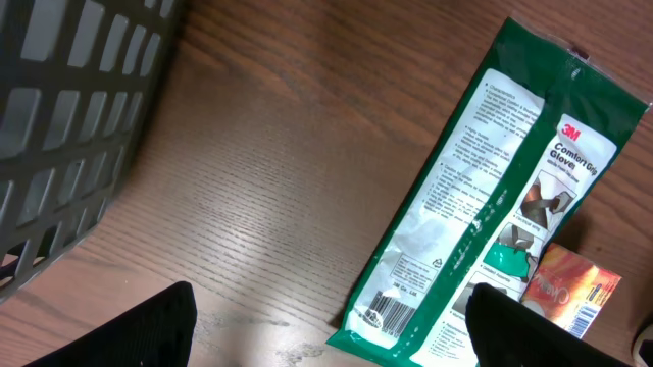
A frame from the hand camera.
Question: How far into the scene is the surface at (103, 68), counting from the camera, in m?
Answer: 0.150 m

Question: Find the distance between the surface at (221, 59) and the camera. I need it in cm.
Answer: 24.5 cm

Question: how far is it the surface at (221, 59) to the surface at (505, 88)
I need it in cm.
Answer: 21.5 cm

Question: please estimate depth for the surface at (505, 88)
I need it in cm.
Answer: 25.0 cm

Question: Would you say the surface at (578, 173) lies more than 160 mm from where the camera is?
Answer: yes

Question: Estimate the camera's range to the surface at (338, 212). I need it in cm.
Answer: 27.3 cm

